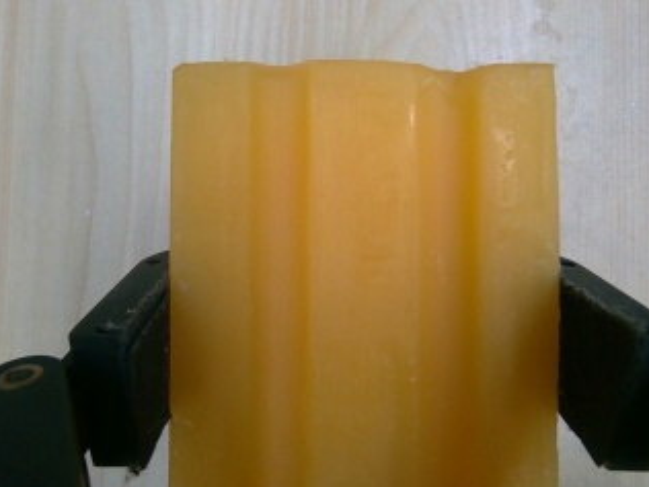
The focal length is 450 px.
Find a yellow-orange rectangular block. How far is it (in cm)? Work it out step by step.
Position in the image: (364, 243)
Edge pixels: (171, 277), (557, 277)
Span in the image = 557 - 171 = 386 px
True span: about 6.6 cm
Distance from the camera = focal length * true span / span in the image = 450 * 6.6 / 386 = 7.7 cm
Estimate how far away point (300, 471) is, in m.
0.074
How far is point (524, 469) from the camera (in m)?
0.075
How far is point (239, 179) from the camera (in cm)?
7.5
